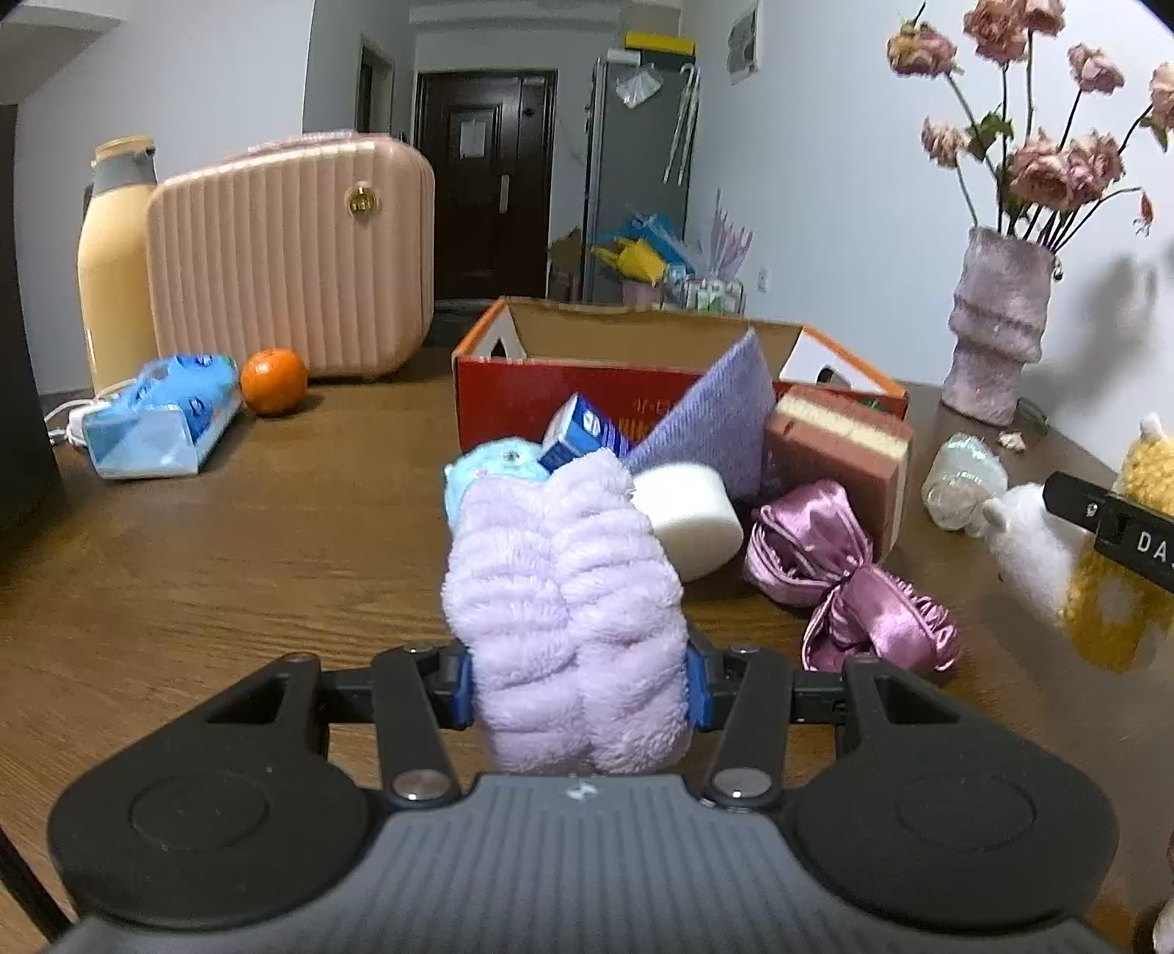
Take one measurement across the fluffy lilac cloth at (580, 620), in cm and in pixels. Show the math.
Real span ≈ 5.0 cm
Endpoints: (468, 646), (680, 598)
Span in the image = √((680 − 468)² + (646 − 598)²) = 217 px
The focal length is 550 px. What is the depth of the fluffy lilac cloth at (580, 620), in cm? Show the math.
Distance = focal length × real span ÷ span in the image = 550 × 5.0 ÷ 217 = 12.7 cm
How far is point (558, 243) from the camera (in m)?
4.161
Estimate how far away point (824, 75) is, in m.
1.163
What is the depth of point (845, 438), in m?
0.236
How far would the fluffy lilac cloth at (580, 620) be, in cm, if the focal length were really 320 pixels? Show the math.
Distance = focal length × real span ÷ span in the image = 320 × 5.0 ÷ 217 = 7.4 cm
